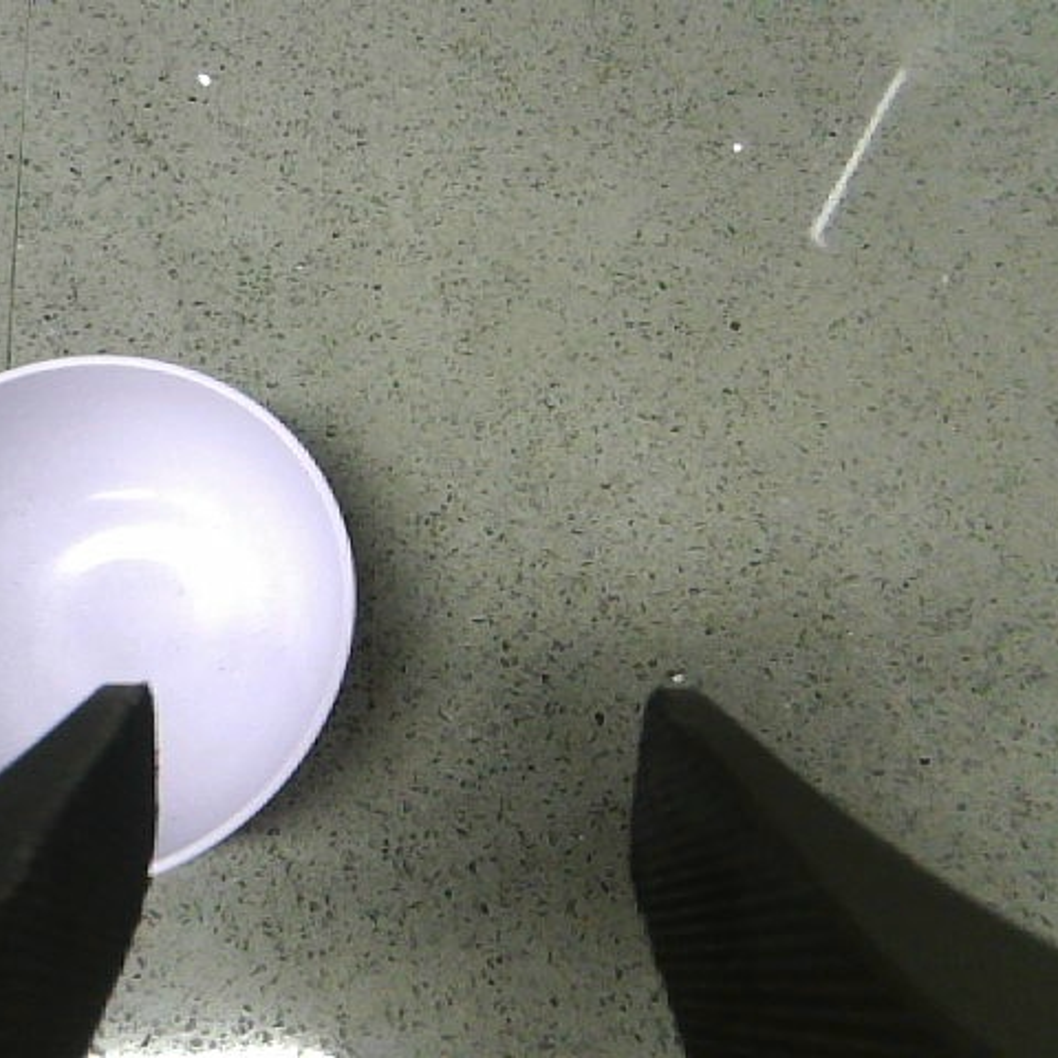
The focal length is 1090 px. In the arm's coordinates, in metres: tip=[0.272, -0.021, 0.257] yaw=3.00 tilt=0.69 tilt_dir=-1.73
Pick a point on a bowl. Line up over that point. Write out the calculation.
Bowl: pixel (78, 598)
Spot straight below the gripper: (379, 820)
Offset right in the picture: about -0.086 m
Offset up in the picture: about 0.060 m
Picture right, in the arm's axes = (cos(yaw), sin(yaw)) = (cos(3.00), sin(3.00)) = (-0.990, 0.141)
Picture up, in the arm's axes = (-sin(yaw), cos(yaw)) = (-0.141, -0.990)
Move = offset right * picture right + offset up * picture up = -0.086 * (-0.990, 0.141) + 0.060 * (-0.141, -0.990) = (0.077, -0.072) m
New position = tip + move = (0.272, -0.021) + (0.077, -0.072) = (0.349, -0.093) m
Length of the move = sqrt(0.077^2 + (-0.072)^2) = 0.105 m
Lined up before moving (within 0.02 m)? 0.105 >= 0.02, so no
